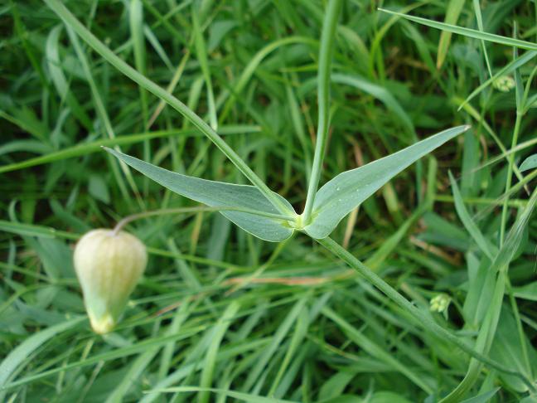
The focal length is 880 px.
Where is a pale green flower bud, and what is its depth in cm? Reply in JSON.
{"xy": [108, 274], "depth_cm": 20.1}
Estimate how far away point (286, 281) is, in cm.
24.5
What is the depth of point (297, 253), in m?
0.27
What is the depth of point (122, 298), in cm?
20.4
